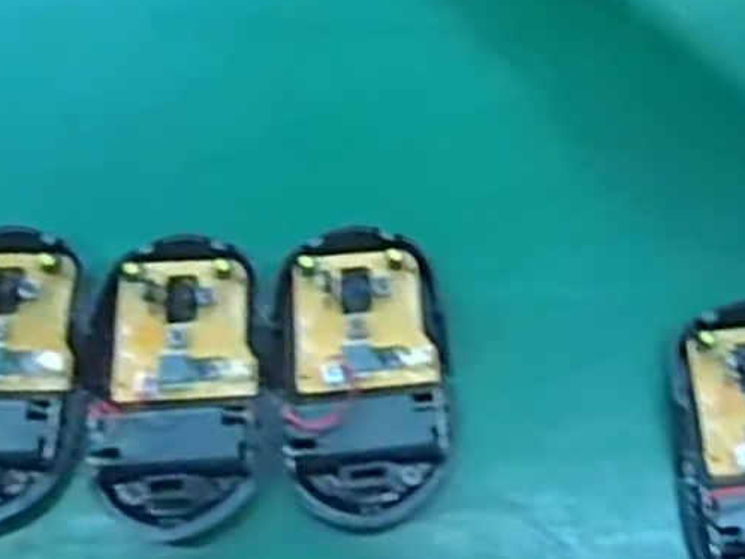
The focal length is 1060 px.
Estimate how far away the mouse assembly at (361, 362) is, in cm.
35.5
